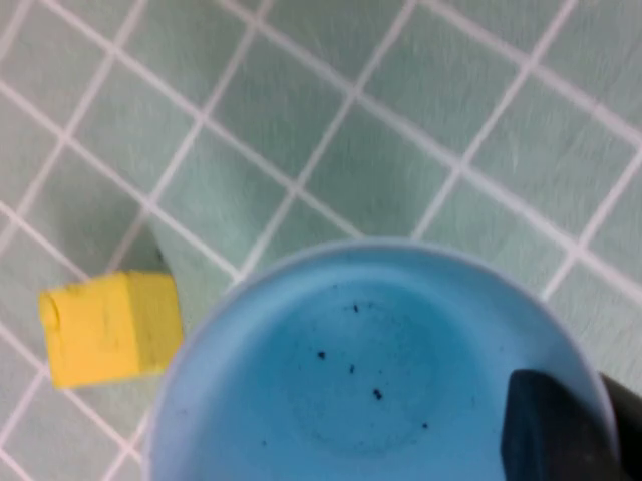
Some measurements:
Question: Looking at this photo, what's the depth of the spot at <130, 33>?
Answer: Estimated at 291 mm.

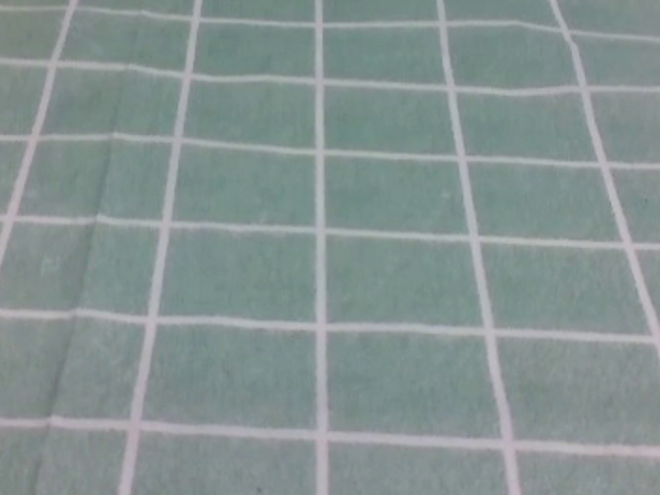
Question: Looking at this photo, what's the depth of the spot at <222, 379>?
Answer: Estimated at 318 mm.

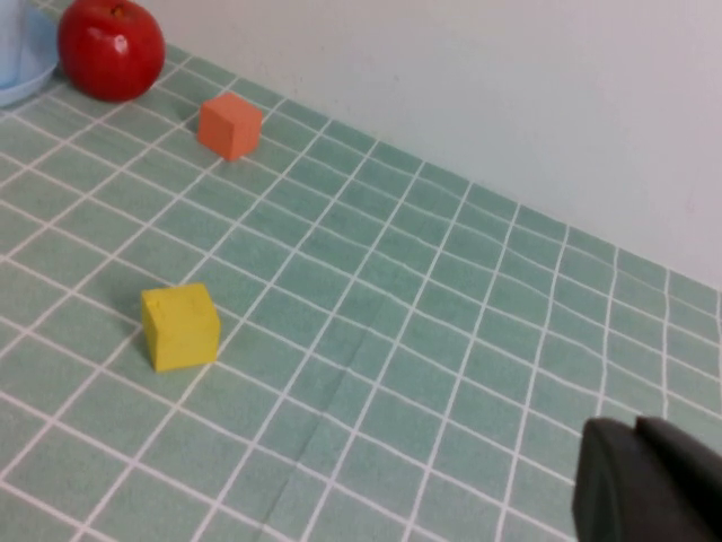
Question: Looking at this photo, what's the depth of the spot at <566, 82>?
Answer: Estimated at 585 mm.

